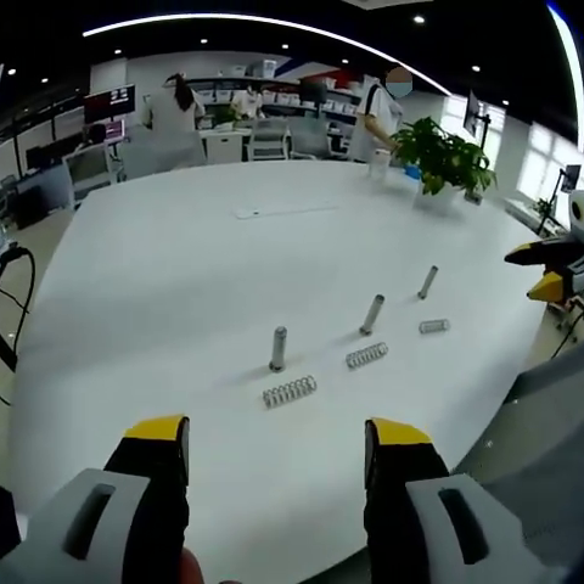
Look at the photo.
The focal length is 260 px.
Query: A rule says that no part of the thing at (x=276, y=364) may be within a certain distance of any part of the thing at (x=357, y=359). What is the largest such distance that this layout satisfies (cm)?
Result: 7.0
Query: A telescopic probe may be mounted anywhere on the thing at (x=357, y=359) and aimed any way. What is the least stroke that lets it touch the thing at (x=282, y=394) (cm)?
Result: 4.6
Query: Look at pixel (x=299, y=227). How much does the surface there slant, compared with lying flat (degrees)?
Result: 0
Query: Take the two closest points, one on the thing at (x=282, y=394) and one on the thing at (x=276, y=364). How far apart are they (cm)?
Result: 1.8
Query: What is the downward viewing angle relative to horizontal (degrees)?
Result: 39
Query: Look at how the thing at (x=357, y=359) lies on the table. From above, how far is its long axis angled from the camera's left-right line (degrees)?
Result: 24
